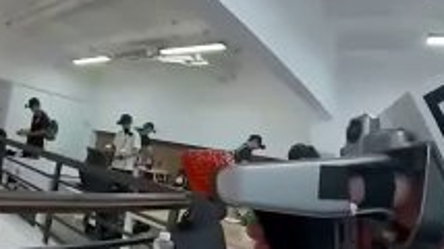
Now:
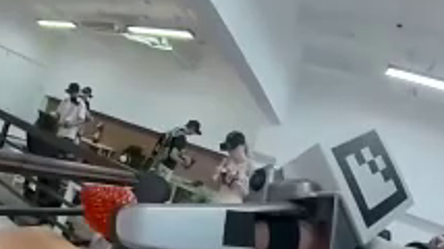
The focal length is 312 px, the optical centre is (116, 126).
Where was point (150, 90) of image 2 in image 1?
[193, 108]
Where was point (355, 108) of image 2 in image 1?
[404, 86]
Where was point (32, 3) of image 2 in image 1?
[65, 44]
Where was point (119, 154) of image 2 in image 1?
[174, 177]
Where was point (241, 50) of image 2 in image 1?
[273, 53]
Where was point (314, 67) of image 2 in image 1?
[353, 52]
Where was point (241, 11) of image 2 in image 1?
[265, 14]
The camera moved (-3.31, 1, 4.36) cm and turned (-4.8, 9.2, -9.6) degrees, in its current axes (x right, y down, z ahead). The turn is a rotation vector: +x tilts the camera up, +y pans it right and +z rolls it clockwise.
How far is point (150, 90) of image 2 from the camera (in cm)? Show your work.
Match in image 1: (193, 108)
Lens distortion: small
With the camera's turn undone = (193, 108) rotated by (4.8, -9.2, 9.6) degrees = (146, 91)
Disparity in x = 146 − 150 = -4 px, too small to triangulate
Depth by eye ≈ 511.5 cm
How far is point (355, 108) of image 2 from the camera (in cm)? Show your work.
Match in image 1: (404, 86)
Lens distortion: too large to triangulate
Depth by eye ≈ 349.8 cm
